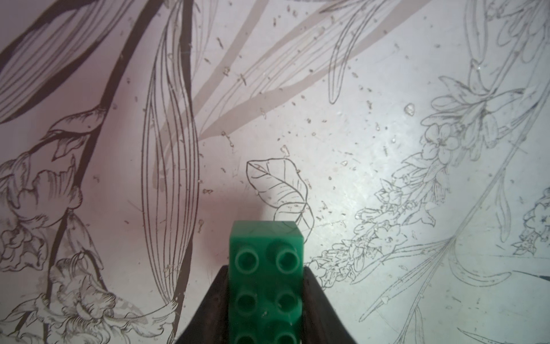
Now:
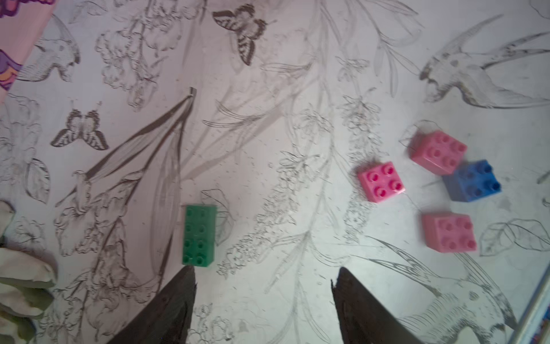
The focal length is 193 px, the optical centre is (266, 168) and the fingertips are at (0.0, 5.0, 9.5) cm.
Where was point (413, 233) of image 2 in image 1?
out of view
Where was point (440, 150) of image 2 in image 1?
out of view
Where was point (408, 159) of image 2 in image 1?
out of view
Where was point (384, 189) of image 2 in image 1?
out of view
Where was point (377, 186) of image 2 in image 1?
out of view
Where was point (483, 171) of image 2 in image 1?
out of view
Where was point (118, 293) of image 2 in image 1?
[105, 326]
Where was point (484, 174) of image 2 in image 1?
out of view
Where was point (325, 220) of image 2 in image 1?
[491, 219]
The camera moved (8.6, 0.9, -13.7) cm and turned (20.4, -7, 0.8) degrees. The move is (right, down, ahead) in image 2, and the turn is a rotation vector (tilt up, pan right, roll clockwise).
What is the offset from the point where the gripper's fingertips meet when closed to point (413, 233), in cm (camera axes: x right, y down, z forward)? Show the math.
Match in image 1: out of view, so can't triangulate
Depth by eye ~ 21.1 cm
Right of the camera ~ 16.1 cm
Down from the camera ~ 6.6 cm
From the fingertips = (right, down, depth) - fingertips = (16.1, 6.6, 21.1) - (0.0, 5.0, 9.5) = (16.1, 1.6, 11.6) cm
Between the fingers? no
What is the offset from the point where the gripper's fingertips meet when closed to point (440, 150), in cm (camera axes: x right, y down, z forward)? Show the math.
Match in image 1: out of view, so can't triangulate
Depth by eye ~ 19.8 cm
Right of the camera ~ 17.9 cm
Down from the camera ~ -1.7 cm
From the fingertips = (right, down, depth) - fingertips = (17.9, -1.7, 19.8) - (0.0, 5.0, 9.5) = (17.9, -6.7, 10.3) cm
Between the fingers? no
